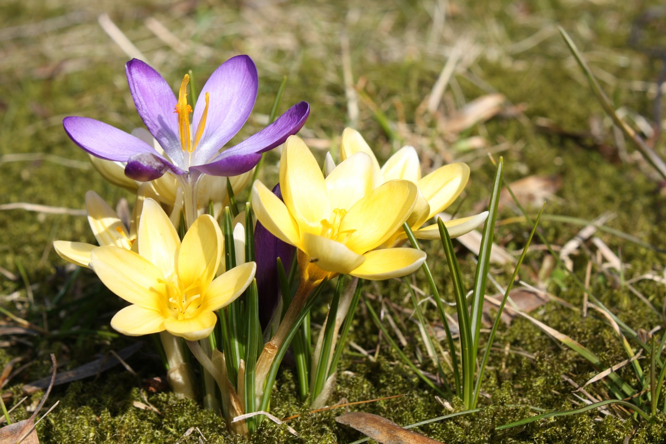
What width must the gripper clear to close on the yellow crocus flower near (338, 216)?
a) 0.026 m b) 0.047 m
b
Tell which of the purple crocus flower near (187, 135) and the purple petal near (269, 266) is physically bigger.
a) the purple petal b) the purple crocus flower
b
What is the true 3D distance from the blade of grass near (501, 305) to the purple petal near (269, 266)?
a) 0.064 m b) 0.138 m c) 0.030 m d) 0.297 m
a
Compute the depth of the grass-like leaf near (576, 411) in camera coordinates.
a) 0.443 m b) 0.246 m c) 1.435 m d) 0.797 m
b
